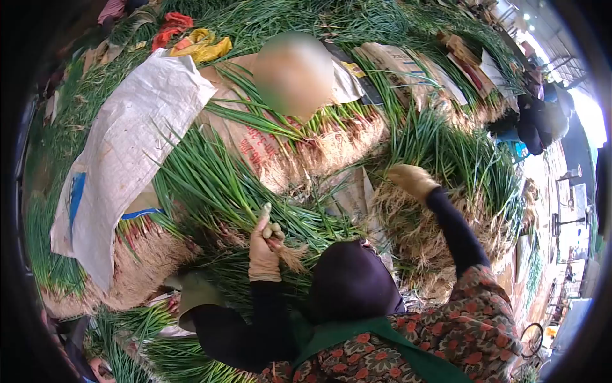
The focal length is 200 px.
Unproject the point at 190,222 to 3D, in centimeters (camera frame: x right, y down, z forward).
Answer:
(-38.2, 9.6, 52.0)

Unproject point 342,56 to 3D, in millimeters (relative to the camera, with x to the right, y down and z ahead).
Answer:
(139, -647, 768)

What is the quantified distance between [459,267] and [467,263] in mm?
23

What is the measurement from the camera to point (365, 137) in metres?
0.67

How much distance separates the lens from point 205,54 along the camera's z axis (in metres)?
0.67

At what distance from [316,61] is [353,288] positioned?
68.8cm

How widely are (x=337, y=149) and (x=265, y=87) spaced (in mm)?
322

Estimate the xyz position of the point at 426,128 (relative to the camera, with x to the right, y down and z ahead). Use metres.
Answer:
(0.476, -0.268, 0.692)

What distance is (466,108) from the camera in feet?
3.08

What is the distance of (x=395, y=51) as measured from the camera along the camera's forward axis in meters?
0.76

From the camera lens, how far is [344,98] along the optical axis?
67.8 centimetres

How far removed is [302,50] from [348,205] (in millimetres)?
624

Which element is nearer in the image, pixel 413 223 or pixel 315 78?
pixel 315 78

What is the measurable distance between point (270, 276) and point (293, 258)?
0.07 m

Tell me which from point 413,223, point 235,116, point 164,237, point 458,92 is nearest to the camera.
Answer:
point 164,237

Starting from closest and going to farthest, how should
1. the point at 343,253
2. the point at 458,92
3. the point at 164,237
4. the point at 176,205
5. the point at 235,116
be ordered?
1. the point at 343,253
2. the point at 164,237
3. the point at 176,205
4. the point at 235,116
5. the point at 458,92

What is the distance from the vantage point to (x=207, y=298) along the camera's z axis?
0.44 meters

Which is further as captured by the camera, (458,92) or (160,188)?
(458,92)

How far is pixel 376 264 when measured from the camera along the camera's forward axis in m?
0.27

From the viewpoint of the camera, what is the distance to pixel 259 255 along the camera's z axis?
386 mm

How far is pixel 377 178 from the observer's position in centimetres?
79.0

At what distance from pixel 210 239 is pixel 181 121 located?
0.39 meters

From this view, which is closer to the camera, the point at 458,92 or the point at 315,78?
the point at 315,78
